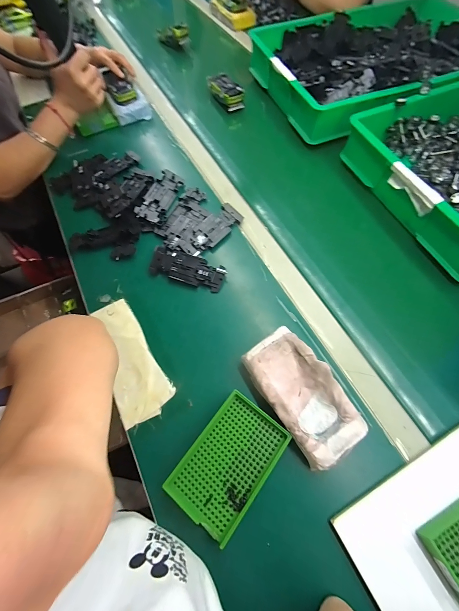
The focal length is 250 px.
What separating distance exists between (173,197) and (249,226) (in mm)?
167

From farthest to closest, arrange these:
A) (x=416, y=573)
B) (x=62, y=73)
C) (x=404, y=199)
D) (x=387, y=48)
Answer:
(x=387, y=48), (x=62, y=73), (x=404, y=199), (x=416, y=573)

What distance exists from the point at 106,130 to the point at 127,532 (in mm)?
766

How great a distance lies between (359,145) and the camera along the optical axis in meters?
0.486

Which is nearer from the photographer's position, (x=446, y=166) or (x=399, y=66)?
(x=446, y=166)

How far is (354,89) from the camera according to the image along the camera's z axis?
21.47 inches

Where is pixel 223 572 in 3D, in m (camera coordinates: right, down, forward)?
(-0.006, 0.282, 0.266)

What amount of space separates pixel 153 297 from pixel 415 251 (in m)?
0.488

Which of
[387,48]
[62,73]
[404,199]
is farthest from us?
[387,48]

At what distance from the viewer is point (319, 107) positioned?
1.658 feet

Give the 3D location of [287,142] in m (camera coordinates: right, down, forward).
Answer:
(0.141, -0.392, 0.617)

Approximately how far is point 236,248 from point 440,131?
20.16 inches

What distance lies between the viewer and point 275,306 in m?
0.407

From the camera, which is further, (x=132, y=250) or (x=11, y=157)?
(x=11, y=157)

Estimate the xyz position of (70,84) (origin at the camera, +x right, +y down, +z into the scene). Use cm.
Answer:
(-31.2, -43.3, 51.3)

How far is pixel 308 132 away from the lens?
0.556 m

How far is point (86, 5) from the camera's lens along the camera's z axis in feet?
2.973

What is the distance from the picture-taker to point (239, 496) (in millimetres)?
293

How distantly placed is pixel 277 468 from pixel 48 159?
73.0 cm

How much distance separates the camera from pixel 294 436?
0.999 ft

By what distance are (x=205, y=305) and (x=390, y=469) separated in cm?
32.9

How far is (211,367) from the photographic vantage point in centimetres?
37.1
